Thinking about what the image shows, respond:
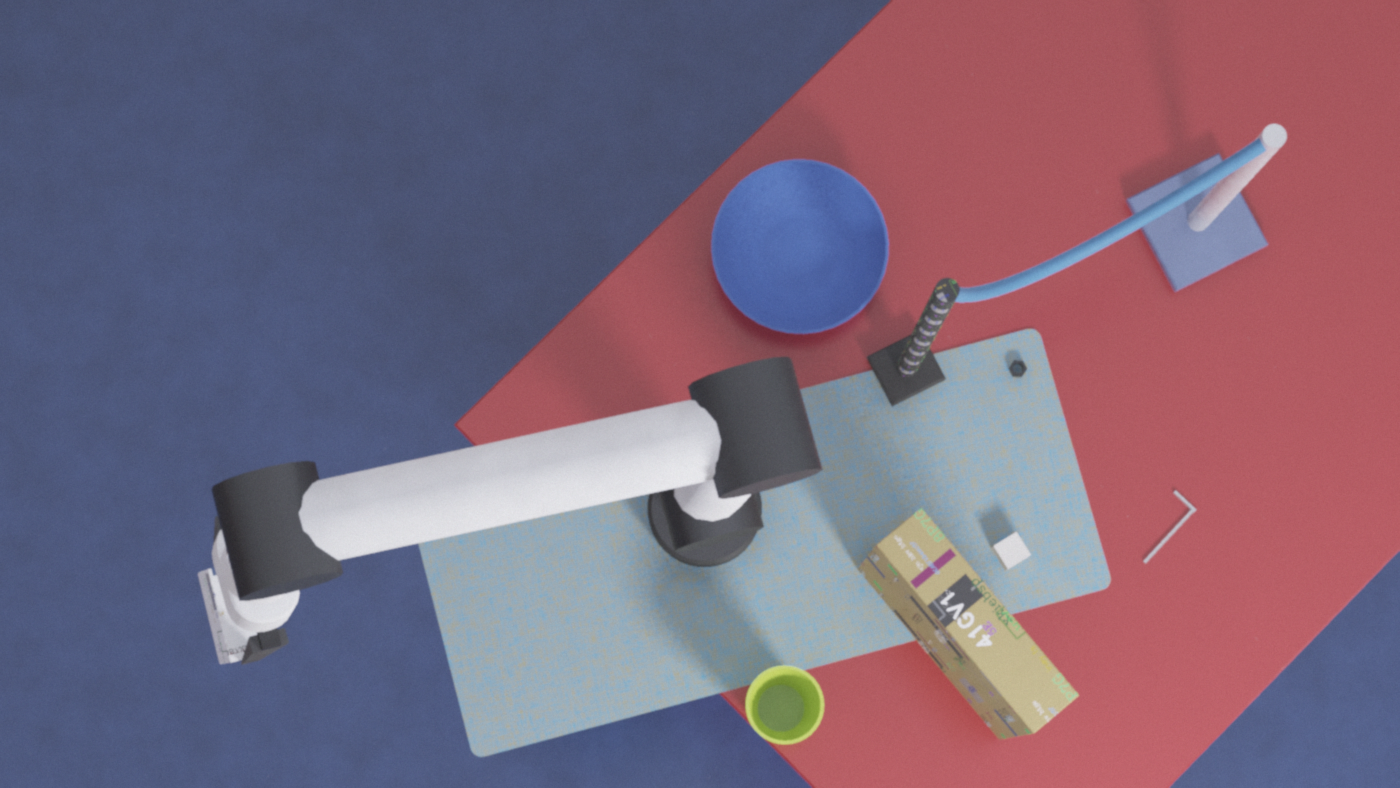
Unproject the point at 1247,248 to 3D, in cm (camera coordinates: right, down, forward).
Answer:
(55.4, -14.7, 284.4)

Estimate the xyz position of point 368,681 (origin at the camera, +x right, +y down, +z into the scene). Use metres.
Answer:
(-0.425, 0.369, 3.601)

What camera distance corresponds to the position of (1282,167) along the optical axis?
2874mm

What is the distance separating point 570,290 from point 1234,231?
1.093 m

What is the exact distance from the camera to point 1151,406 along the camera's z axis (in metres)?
2.838

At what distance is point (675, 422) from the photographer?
2239 mm

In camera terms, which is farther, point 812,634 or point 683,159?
point 683,159

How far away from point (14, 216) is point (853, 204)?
1.351 m

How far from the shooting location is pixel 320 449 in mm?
3644

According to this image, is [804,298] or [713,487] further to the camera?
[804,298]

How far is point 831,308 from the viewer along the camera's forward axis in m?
2.831

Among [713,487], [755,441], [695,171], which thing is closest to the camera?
[755,441]

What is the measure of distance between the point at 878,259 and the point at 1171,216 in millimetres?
303

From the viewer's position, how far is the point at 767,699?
278.9 centimetres

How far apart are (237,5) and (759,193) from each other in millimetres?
1155

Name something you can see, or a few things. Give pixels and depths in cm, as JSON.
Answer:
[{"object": "cube", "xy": [1010, 551], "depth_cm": 278.7}, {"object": "cup", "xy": [784, 704], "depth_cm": 278.9}]

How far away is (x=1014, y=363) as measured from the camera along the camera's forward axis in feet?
9.292

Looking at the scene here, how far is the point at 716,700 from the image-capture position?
11.815 feet
